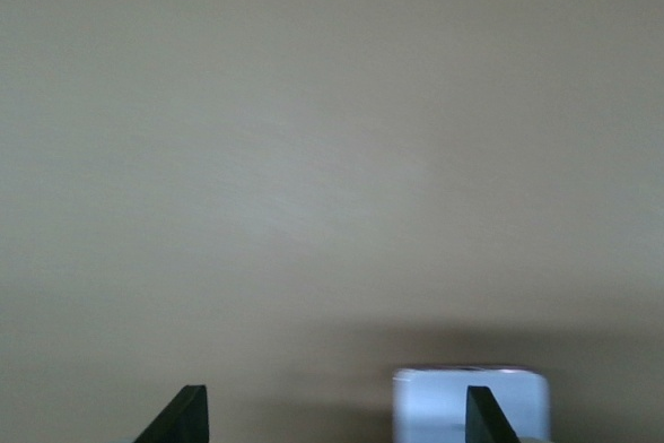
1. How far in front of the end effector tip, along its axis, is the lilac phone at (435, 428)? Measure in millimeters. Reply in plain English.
The approach-axis offset between the TCP and the lilac phone at (435, 428) is 32 mm.
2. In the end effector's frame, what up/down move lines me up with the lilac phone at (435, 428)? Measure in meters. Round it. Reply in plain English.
The up/down move of the end effector in its own frame that lines it up with the lilac phone at (435, 428) is 0.03 m down.
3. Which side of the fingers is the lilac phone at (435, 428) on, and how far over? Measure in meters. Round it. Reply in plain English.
The sideways correction needed to align the end effector with the lilac phone at (435, 428) is 0.04 m to the right.
